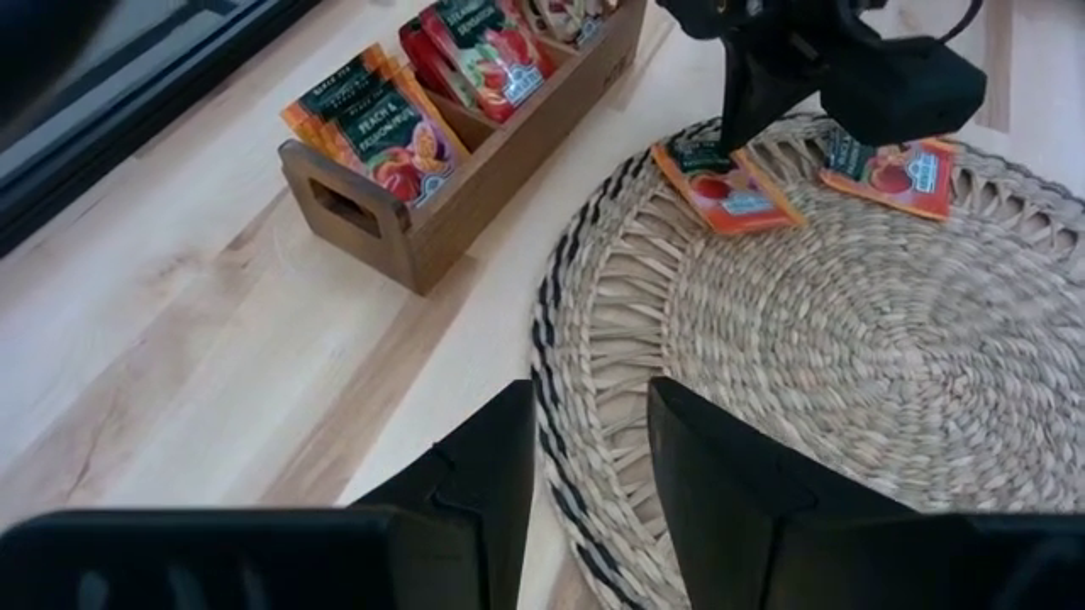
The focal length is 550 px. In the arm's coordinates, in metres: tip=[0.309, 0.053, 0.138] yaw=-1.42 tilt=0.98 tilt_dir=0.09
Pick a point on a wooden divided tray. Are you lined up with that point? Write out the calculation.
Wooden divided tray: at (412, 244)
Going straight down, the gripper lands at: (544, 557)
Error right in the image ≈ -0.063 m
Error up in the image ≈ 0.121 m
Image right, in the arm's axes = (cos(yaw), sin(yaw)) = (cos(-1.42), sin(-1.42)) = (0.150, -0.989)
Image up, in the arm's axes = (-sin(yaw), cos(yaw)) = (0.989, 0.150)
Move = error right × image right + error up × image up = -0.063 × (0.150, -0.989) + 0.121 × (0.989, 0.150) = (0.110, 0.080) m
Target = tip + move = (0.309, 0.053) + (0.110, 0.080) = (0.419, 0.133) m
Distance to move = √(0.110² + 0.080²) = 0.136 m
Lined up (within 0.02 m)? 0.136 ≥ 0.02, so no
